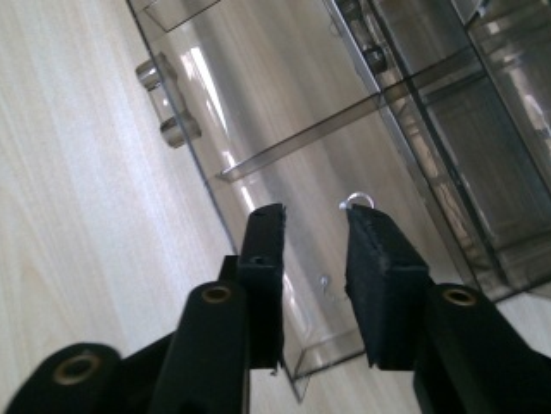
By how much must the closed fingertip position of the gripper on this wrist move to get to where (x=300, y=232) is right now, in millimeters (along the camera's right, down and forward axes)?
(2, 5, 64)

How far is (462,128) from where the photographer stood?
171 mm

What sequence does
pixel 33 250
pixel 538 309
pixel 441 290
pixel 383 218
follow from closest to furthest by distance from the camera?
pixel 441 290
pixel 383 218
pixel 538 309
pixel 33 250

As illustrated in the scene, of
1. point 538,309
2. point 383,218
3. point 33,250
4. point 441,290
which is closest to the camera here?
point 441,290

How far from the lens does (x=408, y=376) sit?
166mm

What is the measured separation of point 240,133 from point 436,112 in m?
0.093

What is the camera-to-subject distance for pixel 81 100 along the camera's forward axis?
0.632 feet

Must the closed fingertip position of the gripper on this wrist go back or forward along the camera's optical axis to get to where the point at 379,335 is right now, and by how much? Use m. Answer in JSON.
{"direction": "back", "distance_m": 0.039}

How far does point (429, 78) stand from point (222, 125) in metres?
0.101

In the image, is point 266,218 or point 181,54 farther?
point 181,54

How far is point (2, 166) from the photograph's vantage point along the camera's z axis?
7.63 inches

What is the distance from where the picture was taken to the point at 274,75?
0.183m

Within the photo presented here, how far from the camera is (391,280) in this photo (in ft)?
0.229

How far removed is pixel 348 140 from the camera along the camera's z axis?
0.579ft

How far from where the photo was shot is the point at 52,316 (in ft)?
0.605

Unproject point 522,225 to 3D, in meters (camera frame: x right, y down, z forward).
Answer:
(0.110, 0.008, 0.165)

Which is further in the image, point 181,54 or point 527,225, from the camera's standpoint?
point 181,54

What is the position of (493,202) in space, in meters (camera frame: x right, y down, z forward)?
(0.098, -0.002, 0.167)

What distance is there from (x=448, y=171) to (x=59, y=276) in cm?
19.4

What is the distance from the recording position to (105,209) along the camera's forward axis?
0.612ft

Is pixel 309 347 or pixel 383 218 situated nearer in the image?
pixel 383 218

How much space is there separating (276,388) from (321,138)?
0.387 feet

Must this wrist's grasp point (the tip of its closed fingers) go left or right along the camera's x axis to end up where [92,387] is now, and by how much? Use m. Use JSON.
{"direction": "left", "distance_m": 0.035}

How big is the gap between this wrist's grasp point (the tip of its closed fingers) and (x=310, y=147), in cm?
7.5

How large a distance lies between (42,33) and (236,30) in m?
0.105

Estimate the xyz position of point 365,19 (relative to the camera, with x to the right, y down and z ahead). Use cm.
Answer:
(4.4, -9.0, 18.0)

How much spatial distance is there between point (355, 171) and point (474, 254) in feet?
0.212
